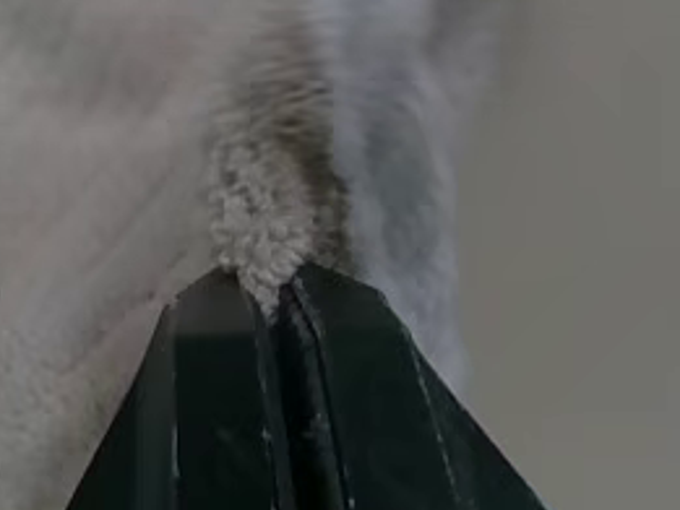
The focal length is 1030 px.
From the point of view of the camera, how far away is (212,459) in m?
0.066

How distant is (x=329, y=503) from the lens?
6.6 cm

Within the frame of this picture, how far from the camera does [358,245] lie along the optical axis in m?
0.097

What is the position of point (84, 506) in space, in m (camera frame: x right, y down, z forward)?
(-0.017, 0.016, 0.066)

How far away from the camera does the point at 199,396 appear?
7.0 cm

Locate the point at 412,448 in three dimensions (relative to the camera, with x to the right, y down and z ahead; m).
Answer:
(0.005, 0.013, 0.069)

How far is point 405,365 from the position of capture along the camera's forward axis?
0.245ft

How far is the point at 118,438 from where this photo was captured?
2.74 inches

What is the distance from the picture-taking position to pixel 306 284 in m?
0.082

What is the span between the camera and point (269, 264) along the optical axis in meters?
0.088

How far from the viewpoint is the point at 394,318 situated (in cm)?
7.9

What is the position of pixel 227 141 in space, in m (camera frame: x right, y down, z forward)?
(-0.010, -0.010, 0.094)
